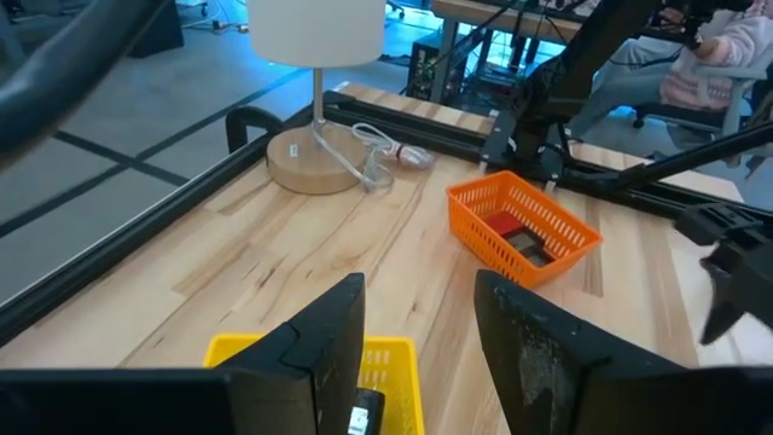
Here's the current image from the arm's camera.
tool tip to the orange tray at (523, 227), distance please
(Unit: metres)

0.421 m

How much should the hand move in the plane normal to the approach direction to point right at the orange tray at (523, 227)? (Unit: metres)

0.160 m to the right and 0.122 m down

